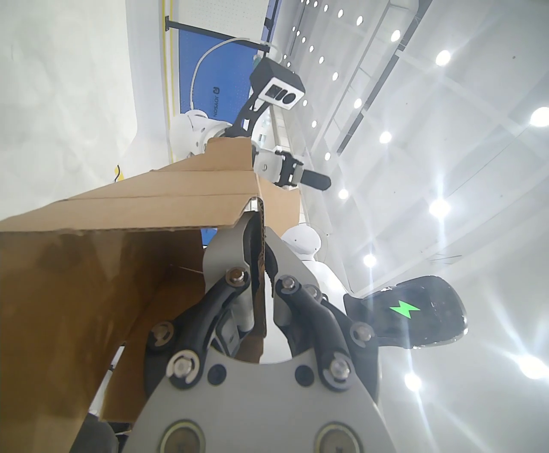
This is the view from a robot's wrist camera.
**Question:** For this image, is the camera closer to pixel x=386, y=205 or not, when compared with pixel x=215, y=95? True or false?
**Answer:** False

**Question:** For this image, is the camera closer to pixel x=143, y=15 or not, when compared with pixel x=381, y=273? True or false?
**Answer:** True

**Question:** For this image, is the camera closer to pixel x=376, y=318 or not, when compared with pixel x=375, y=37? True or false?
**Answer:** True

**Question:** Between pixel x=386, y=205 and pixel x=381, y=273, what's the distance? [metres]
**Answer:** Between pixel x=386, y=205 and pixel x=381, y=273, the distance is 1.48 meters.

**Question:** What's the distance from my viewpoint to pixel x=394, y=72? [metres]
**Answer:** The distance from the camera to pixel x=394, y=72 is 4.06 meters.

